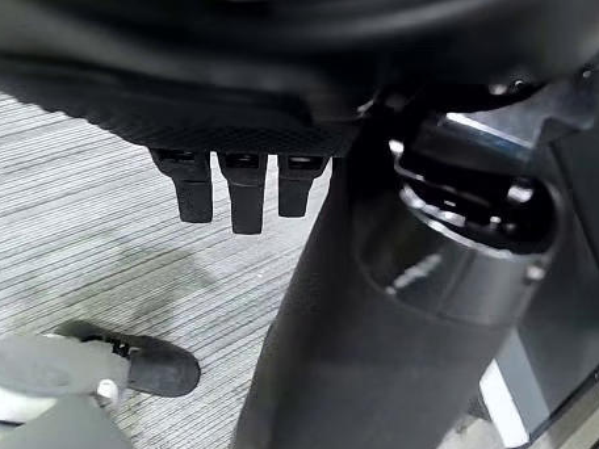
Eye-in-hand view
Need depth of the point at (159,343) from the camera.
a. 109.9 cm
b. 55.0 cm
b. 55.0 cm
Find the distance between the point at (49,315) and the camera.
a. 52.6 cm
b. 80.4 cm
a. 52.6 cm
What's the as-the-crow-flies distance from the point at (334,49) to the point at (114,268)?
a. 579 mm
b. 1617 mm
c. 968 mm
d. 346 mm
a. 579 mm
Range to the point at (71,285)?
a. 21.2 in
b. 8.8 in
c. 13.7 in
a. 21.2 in
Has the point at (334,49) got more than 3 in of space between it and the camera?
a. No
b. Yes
a. No
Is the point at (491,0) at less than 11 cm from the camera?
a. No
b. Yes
b. Yes
